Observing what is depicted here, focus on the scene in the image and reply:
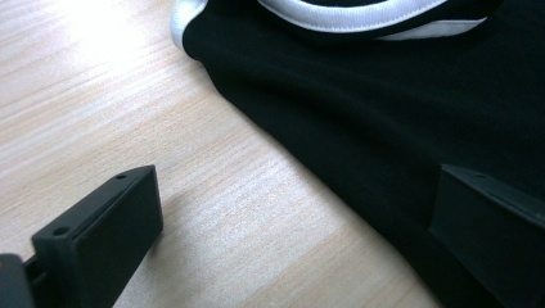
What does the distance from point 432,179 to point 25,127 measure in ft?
0.53

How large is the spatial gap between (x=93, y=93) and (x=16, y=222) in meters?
0.06

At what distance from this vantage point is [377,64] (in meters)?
0.12

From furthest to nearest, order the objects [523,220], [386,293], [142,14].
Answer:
[142,14]
[386,293]
[523,220]

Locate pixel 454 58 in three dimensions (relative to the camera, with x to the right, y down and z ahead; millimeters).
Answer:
(79, -41, 120)

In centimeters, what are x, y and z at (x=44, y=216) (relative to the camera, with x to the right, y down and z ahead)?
(-8.2, 2.3, 10.0)

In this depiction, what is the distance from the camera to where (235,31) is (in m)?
0.13

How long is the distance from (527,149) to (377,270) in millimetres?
67

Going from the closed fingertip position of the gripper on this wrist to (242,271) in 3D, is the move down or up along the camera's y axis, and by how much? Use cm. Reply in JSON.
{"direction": "down", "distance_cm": 3.3}

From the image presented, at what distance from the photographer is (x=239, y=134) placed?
118 mm

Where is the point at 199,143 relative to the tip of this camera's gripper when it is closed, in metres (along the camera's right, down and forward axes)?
(-0.040, -0.011, 0.003)

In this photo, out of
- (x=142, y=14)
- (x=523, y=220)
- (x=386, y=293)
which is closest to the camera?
(x=523, y=220)

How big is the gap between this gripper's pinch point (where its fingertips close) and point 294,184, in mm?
7

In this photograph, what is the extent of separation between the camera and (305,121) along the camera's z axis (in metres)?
0.10

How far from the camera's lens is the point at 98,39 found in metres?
0.14

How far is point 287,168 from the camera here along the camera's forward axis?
10.9cm

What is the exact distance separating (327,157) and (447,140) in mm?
44

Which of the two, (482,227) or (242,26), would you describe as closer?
(482,227)

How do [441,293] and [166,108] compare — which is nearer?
[441,293]

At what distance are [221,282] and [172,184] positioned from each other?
1.60 inches

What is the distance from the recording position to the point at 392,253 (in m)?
0.09

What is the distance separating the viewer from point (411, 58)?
0.391ft

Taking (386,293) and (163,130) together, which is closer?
(386,293)

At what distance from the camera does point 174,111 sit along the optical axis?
122 millimetres

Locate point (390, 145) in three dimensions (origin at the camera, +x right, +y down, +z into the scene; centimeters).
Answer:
(4.1, -0.3, 9.5)

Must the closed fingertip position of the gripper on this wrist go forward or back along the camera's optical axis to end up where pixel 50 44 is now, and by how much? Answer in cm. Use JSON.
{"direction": "forward", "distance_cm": 2.8}

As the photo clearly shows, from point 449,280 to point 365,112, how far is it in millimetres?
57
